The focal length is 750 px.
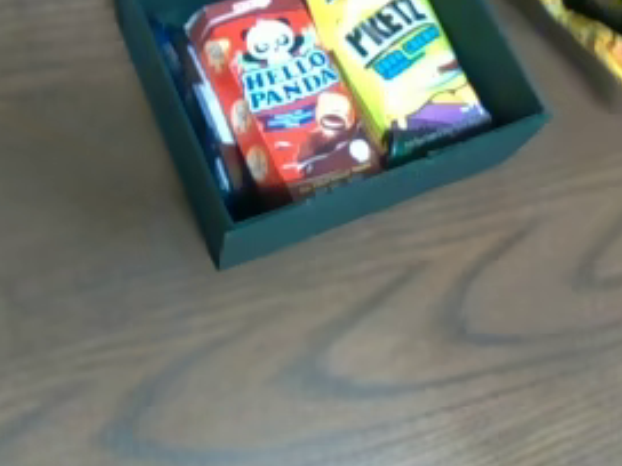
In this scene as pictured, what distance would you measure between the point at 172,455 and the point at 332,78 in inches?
9.35

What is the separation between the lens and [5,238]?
0.434 meters

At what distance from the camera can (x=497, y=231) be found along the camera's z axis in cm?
48.4

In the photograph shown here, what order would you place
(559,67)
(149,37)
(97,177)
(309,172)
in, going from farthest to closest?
(559,67) > (97,177) > (309,172) > (149,37)

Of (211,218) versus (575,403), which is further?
(575,403)

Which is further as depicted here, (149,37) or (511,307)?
(511,307)

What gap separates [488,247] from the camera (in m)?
0.479

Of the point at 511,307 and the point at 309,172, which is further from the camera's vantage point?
the point at 511,307

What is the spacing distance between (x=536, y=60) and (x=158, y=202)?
0.281 metres

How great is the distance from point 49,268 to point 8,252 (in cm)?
2.6

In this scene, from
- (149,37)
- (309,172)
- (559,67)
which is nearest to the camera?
(149,37)

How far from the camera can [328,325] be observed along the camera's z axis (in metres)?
0.449

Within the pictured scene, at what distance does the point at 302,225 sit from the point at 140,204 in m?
0.107

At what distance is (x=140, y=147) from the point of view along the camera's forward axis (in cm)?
46.4

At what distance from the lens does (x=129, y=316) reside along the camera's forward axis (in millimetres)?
432

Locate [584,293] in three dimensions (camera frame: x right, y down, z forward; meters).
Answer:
(0.174, 0.039, 0.480)

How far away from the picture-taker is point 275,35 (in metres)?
0.448

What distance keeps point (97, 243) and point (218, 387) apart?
0.113 m

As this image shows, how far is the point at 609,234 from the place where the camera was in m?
0.495

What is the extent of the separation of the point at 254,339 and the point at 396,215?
12.0 centimetres

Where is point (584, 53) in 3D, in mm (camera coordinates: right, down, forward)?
(195, -128, 536)

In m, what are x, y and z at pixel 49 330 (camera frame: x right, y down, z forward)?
(-0.151, 0.056, 0.423)

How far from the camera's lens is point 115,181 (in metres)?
0.455
